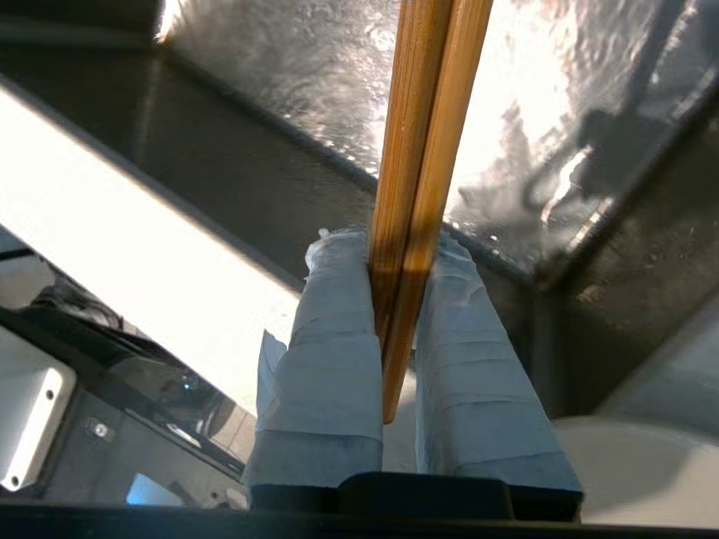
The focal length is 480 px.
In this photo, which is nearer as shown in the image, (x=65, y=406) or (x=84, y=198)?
(x=84, y=198)

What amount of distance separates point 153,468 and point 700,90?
1.767 feet

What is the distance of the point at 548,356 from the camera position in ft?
1.112

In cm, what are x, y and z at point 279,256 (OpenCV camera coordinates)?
(-5.4, -0.9, 31.8)

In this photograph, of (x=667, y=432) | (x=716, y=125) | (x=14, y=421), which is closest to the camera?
(x=667, y=432)

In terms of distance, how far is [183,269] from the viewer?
31.0 cm

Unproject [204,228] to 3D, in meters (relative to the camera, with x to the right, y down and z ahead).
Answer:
(-0.097, -0.025, 0.299)

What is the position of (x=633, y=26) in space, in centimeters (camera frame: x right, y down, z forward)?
(20.3, -18.0, 36.3)

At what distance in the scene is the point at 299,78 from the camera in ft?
1.532

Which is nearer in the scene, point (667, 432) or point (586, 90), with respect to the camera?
point (667, 432)

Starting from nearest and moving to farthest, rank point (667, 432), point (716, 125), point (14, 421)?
point (667, 432), point (716, 125), point (14, 421)

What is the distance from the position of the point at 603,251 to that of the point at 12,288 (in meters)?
1.705

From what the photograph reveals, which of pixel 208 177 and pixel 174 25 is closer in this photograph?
pixel 208 177

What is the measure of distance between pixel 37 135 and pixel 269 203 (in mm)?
163

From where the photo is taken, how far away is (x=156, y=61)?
0.493 m

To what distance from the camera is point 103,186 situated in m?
0.311

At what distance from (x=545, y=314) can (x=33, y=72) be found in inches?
17.47

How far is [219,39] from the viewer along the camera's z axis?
1.584 ft

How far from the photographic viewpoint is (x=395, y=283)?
0.118 metres

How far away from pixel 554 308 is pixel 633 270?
4.14 inches

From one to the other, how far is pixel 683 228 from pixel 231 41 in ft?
1.398

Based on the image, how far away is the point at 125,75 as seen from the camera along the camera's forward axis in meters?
0.431

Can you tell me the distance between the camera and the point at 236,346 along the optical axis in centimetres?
31.4
